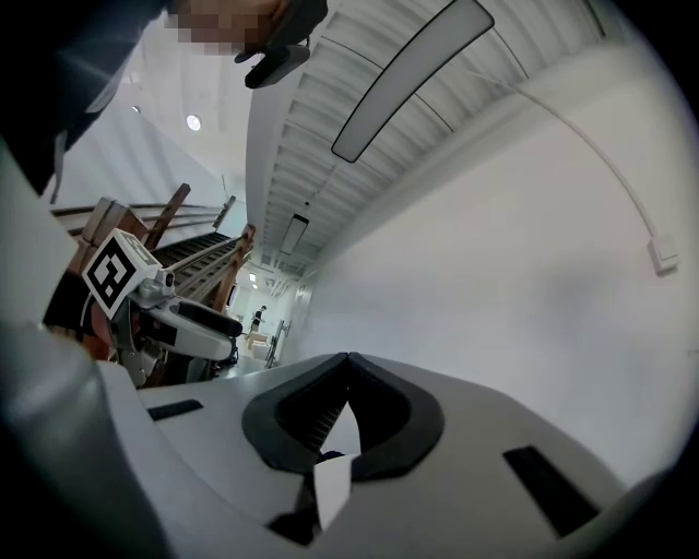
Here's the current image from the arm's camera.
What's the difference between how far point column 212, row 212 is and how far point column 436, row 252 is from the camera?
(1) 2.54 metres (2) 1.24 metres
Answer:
(1)
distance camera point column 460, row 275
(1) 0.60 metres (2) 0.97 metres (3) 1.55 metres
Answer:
(1)
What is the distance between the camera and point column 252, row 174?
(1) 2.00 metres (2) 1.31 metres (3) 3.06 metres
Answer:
(2)
